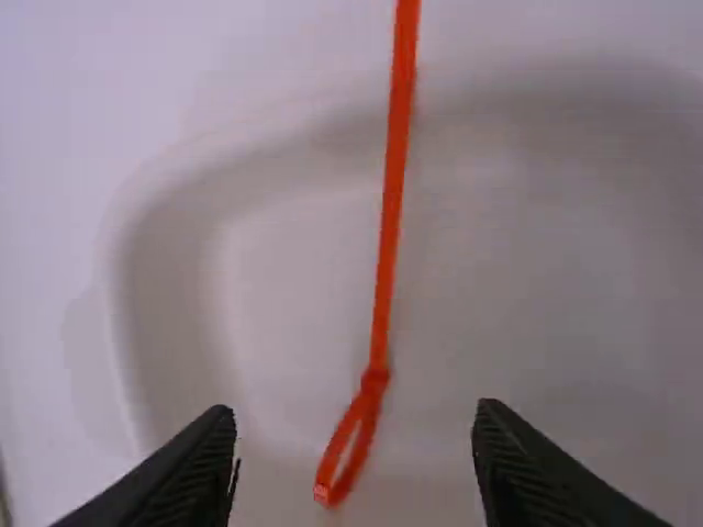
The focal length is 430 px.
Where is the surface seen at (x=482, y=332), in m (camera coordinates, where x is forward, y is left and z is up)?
(0.149, -0.045, -0.022)

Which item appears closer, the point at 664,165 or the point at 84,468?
the point at 664,165

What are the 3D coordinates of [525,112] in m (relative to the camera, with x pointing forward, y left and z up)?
(0.116, -0.047, 0.042)

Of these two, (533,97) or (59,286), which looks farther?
(59,286)

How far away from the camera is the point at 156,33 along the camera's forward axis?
0.186 metres

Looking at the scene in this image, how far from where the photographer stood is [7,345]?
0.241 meters

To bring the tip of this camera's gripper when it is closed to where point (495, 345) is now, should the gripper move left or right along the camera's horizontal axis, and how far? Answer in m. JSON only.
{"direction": "right", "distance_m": 0.048}

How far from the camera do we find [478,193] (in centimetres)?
14.4

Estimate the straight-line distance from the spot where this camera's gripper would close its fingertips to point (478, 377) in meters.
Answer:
0.071

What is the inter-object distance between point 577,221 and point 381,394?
9.2 cm

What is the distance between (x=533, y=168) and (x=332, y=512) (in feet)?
0.457

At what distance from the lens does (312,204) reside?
165mm

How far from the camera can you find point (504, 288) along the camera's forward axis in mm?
145

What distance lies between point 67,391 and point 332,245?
6.90 inches

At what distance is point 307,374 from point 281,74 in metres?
0.120

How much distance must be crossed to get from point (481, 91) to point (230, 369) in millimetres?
145

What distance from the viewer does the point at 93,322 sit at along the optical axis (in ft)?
0.710

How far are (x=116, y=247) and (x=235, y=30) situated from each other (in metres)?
0.098

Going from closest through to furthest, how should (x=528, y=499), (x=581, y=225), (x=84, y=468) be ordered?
1. (x=528, y=499)
2. (x=581, y=225)
3. (x=84, y=468)

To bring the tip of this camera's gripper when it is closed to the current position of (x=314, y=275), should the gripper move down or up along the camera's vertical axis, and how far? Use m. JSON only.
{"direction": "up", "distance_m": 0.032}

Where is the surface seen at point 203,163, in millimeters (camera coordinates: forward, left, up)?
(138, 48, 34)

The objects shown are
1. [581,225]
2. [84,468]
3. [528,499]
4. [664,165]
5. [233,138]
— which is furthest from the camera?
[84,468]

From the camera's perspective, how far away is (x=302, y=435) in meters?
0.179

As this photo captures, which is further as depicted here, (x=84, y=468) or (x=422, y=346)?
(x=84, y=468)

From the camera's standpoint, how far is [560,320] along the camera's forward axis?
13.9 cm

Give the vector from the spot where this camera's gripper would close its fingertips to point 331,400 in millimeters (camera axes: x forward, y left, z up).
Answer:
(78, 9, -18)

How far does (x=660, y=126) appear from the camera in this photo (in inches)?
4.03
